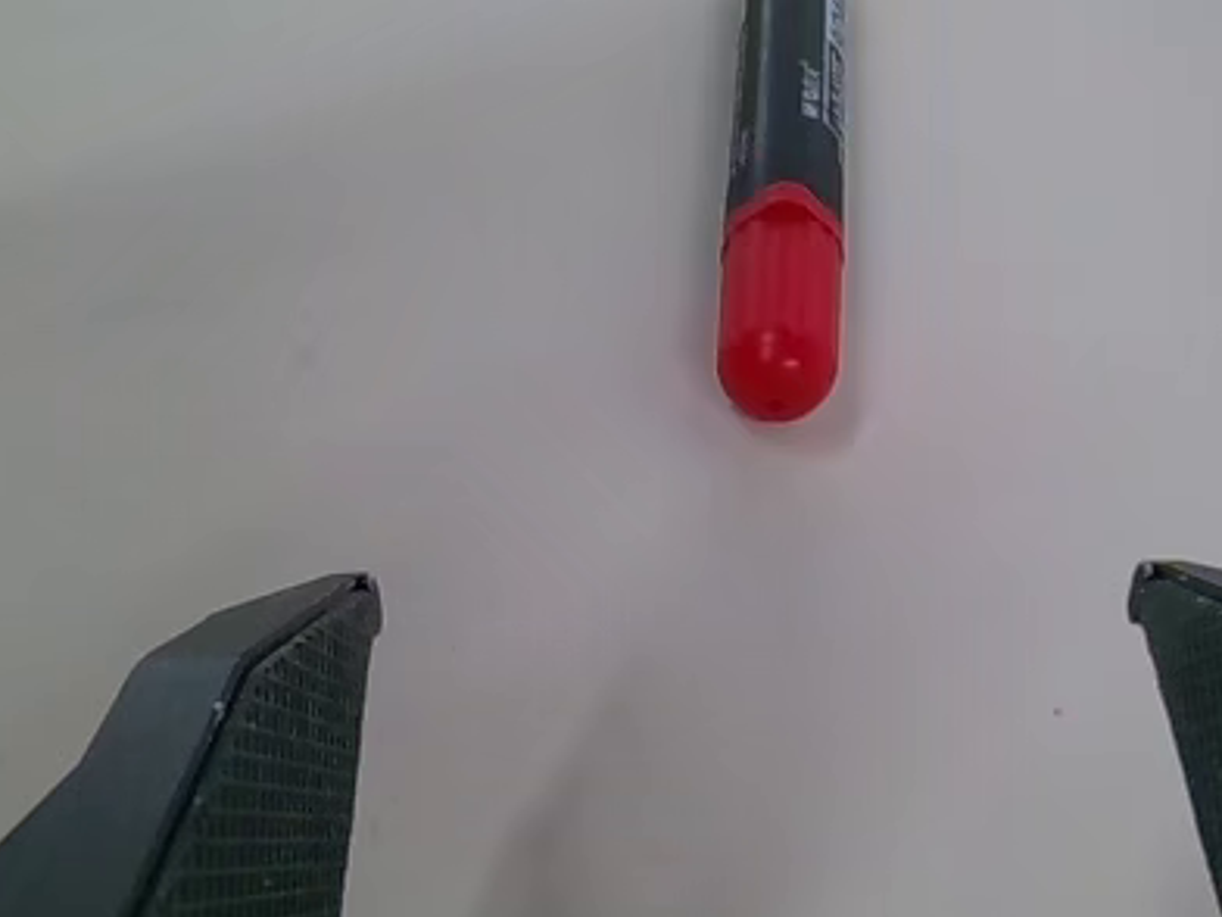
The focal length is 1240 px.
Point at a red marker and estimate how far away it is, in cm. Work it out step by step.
Position in the image: (784, 201)
Opposite edges: (731, 155), (844, 159)
Apparent size = √((844 - 731)² + (159 - 155)²) = 113 px
Actual size ≈ 1.7 cm
Distance from the camera = focal length · actual size / apparent size = 1240 · 1.7 / 113 = 18.7 cm
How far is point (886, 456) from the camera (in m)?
0.173
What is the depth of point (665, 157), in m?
0.201
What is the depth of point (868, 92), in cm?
22.8
